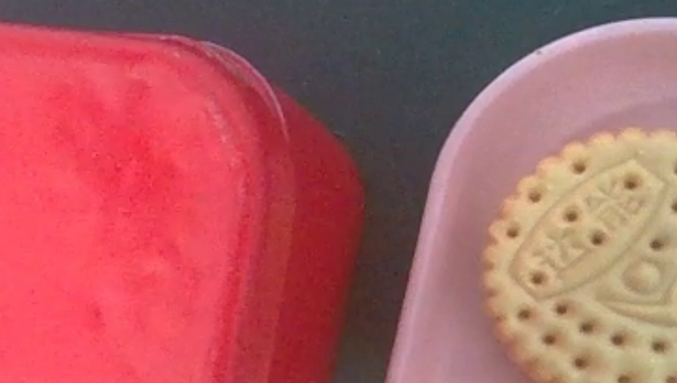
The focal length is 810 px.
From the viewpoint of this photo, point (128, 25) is 7.8 in away.
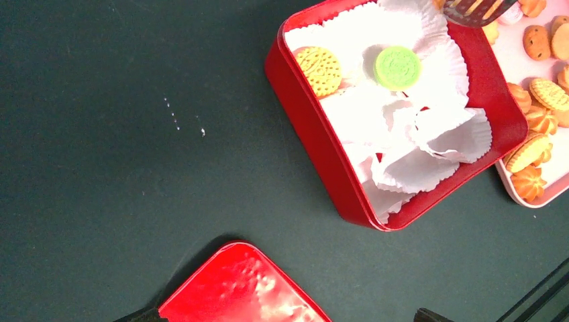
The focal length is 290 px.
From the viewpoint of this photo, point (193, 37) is 9.9 in away.
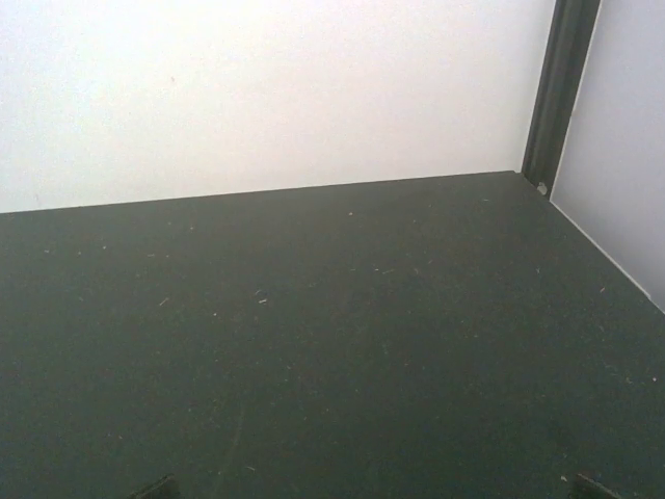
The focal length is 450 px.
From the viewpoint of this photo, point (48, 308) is 12.9 in away.
